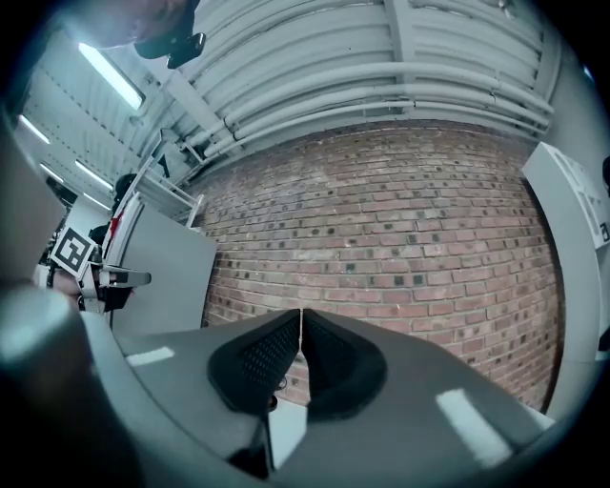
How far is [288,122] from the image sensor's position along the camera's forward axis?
951 millimetres

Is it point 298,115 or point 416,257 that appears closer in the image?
point 416,257

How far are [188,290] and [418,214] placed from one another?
120.4 centimetres

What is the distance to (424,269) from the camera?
1.534ft

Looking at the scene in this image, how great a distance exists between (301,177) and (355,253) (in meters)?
0.589

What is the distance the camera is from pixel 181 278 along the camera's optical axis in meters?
0.599

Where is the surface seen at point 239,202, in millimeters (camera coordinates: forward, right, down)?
(1035, -477, -279)

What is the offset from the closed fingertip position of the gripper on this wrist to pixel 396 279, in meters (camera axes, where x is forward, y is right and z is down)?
(0.392, 0.377, 0.108)

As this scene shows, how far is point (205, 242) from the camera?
755mm

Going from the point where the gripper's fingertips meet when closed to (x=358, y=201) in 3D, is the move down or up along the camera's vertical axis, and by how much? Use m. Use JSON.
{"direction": "up", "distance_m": 0.241}

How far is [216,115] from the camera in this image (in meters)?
1.157

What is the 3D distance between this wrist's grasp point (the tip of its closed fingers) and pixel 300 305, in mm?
545

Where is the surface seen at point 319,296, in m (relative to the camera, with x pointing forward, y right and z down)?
(0.582, 0.075, 0.245)

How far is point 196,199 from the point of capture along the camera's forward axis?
1.167 m

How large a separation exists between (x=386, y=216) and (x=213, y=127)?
5.027ft

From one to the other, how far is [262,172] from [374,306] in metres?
1.163

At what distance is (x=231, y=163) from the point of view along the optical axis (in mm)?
1407

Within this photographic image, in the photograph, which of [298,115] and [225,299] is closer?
[225,299]

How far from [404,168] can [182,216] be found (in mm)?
1965

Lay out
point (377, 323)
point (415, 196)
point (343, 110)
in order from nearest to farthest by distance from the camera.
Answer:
point (377, 323)
point (415, 196)
point (343, 110)

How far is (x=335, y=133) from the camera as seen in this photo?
96.5 centimetres

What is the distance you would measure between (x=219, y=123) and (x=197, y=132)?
0.780m

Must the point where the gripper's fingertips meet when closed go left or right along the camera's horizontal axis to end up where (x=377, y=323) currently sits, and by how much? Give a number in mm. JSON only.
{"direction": "right", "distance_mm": 294}

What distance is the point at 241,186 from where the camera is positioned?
3.660ft

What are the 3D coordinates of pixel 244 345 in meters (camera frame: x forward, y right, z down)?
(0.055, -0.027, 0.050)

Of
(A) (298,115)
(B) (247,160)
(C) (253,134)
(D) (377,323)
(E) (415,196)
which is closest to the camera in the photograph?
(D) (377,323)

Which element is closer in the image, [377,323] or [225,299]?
[377,323]
